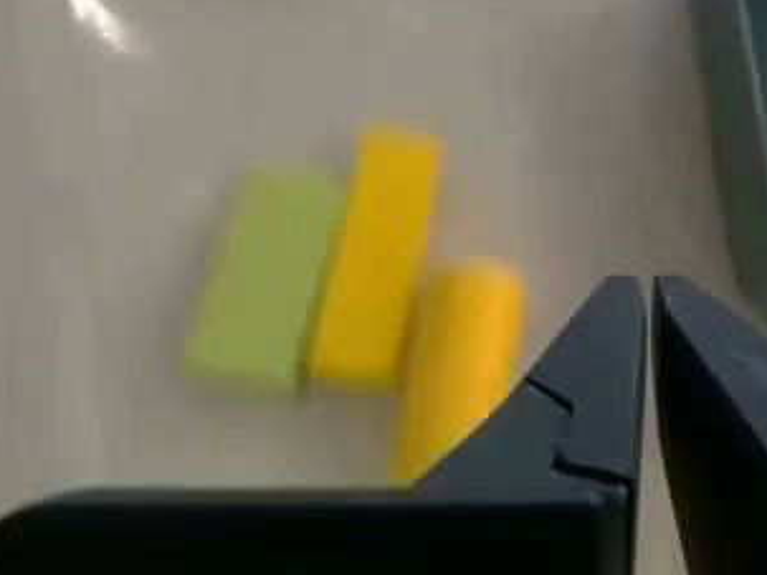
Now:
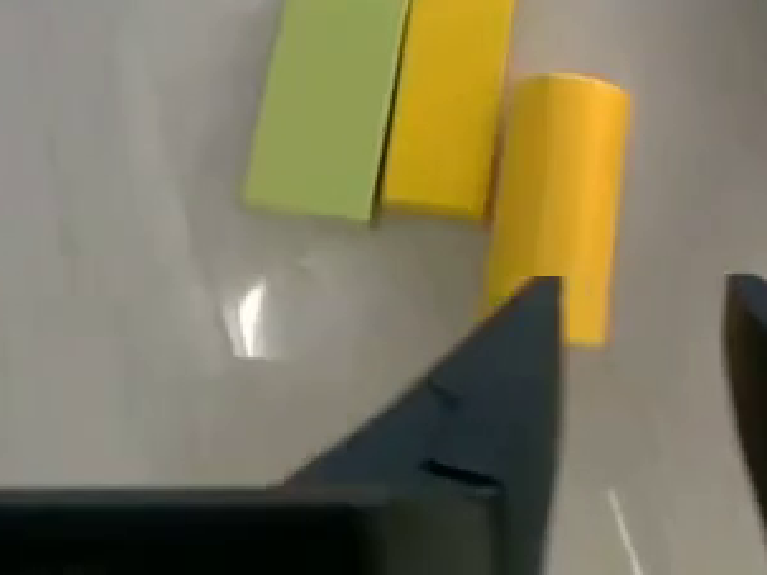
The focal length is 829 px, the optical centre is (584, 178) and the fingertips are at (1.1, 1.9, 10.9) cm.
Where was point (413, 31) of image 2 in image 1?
[343, 231]
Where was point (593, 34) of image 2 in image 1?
[501, 234]
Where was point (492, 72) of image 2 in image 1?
[410, 260]
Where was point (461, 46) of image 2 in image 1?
[387, 239]
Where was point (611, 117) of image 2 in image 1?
[510, 295]
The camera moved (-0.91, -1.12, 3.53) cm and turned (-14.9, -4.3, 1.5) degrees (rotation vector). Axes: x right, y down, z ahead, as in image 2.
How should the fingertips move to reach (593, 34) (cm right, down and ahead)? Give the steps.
Match in image 1: (501, 234)
Lens distortion: small
With the camera's turn undone = (501, 234) rotated by (14.9, 4.3, -1.5) degrees = (562, 18)
Disparity in x = 562 - 593 = -31 px
Pixels from centre = 562 - 584 = -22 px
Depth = (focal length * move right - pixels from centre * move ahead) / disparity = (829 * (-0.91) - (-22) * 3.53) / (-31) = (-754.39 - (-77.66)) / (-31) = -676.73 / (-31) = 21.8 cm
Right of the camera = (x - centre x) * depth / focal length = (593 - 584) * 21.8 / 829 = 0.2 cm
Down from the camera = (y - centre y) * depth / focal length = (34 - 178) * 21.8 / 829 = -3.8 cm
From the fingertips = (right, down, depth) - fingertips = (0.2, -3.8, 21.8) - (1.1, 1.9, 10.9) = (-0.9, -5.7, 10.9) cm
Between the fingers? no
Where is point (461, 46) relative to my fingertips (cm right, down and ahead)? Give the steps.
Match in image 1: (387, 239)
Lens distortion: small
With the camera's turn undone = (387, 239) rotated by (14.9, 4.3, -1.5) degrees = (449, 26)
Disparity in y = 26 - 46 = -20 px
Pixels from centre = 26 - 178 = -152 px
Depth = (focal length * move down - pixels from centre * move ahead) / disparity = (829 * (-1.12) - (-152) * 3.53) / (-20) = (-928.48 - (-536.56)) / (-20) = -391.92 / (-20) = 19.6 cm
Right of the camera = (x - centre x) * depth / focal length = (461 - 584) * 19.6 / 829 = -2.9 cm
Down from the camera = (y - centre y) * depth / focal length = (46 - 178) * 19.6 / 829 = -3.1 cm
From the fingertips = (right, down, depth) - fingertips = (-2.9, -3.1, 19.6) - (1.1, 1.9, 10.9) = (-4.0, -5.0, 8.7) cm
Between the fingers? no
